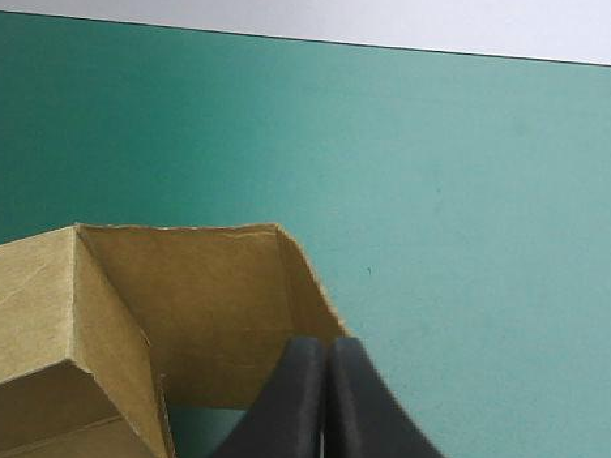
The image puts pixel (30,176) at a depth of 53.4 cm.
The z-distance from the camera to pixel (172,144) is 54.0 cm.
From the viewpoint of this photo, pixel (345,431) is 8.8 cm away.
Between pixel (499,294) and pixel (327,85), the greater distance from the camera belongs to pixel (327,85).
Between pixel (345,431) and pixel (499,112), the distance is 48.7 cm.
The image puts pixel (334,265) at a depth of 48.6 cm.
